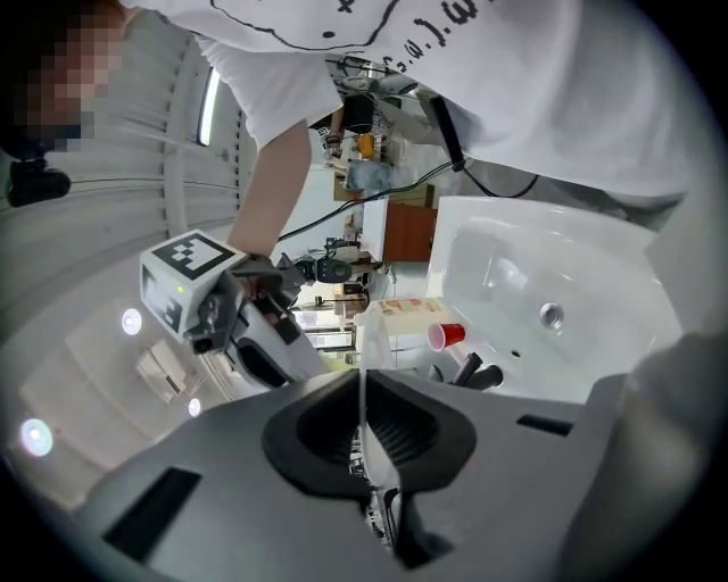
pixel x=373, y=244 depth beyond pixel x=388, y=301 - 77 cm.
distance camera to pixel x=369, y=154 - 248 cm.
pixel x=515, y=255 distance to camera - 27 cm.
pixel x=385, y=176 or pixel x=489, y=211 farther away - Pixel x=385, y=176.
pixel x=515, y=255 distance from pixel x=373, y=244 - 104 cm.
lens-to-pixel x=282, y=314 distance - 15 cm.
